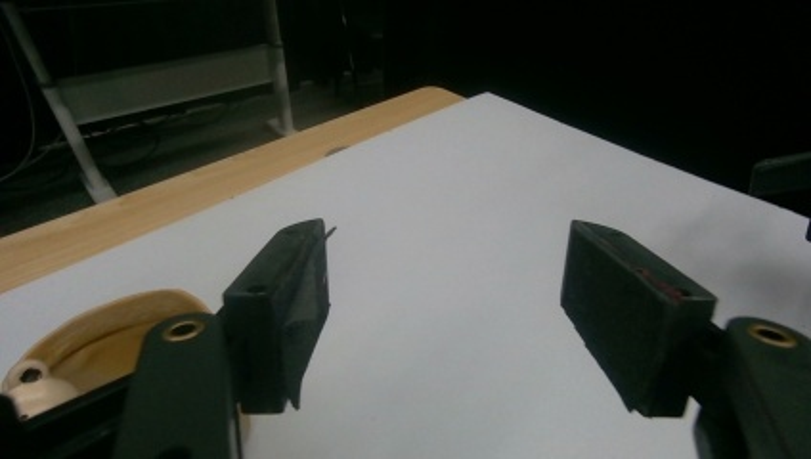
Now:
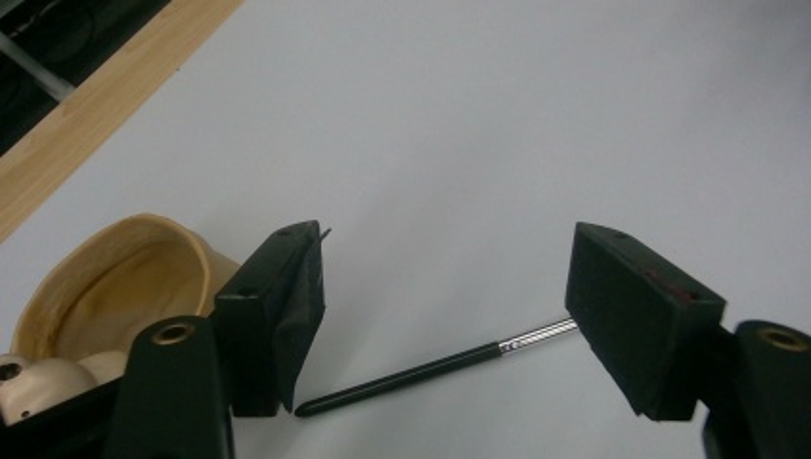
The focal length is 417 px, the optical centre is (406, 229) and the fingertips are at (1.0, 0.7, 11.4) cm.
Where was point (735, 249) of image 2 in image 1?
out of view
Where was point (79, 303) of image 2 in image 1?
[81, 350]
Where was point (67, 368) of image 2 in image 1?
[72, 388]
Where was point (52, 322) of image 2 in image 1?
[55, 357]
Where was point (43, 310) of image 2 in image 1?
[54, 345]
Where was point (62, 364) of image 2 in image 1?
[68, 385]
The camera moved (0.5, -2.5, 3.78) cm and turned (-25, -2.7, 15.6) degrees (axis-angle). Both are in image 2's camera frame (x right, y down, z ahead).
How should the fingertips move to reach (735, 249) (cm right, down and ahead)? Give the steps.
Same point in image 1: out of view, so can't triangulate
Depth by eye ≈ 20.3 cm
Right of the camera ≈ 16.2 cm
Down from the camera ≈ 1.0 cm
From the fingertips = (right, down, depth) − fingertips = (16.2, 1.0, 20.3) − (1.0, 0.7, 11.4) = (15.2, 0.3, 8.9) cm
Between the fingers? no
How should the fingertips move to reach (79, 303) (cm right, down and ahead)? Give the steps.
Same point in image 1: (81, 350)
Lens distortion: small
Corrected for the turn = (81, 350) rotated by (25, 2.7, -15.6) degrees = (148, 238)
Shift in x = 148 − 79 = 69 px
Pixels from centre = 148 − 406 = -258 px
Depth = (focal length × move right − pixels from centre × move ahead) ÷ shift = (417 × 0.5 − (-258) × 3.78) ÷ 69 = (208.5 − (-975.24)) ÷ 69 = 1183.74 ÷ 69 = 17.2 cm
Right of the camera ≈ -13.7 cm
Down from the camera ≈ 3.0 cm
From the fingertips = (right, down, depth) − fingertips = (-13.7, 3.0, 17.2) − (1.0, 0.7, 11.4) = (-14.7, 2.3, 5.8) cm
Between the fingers? no
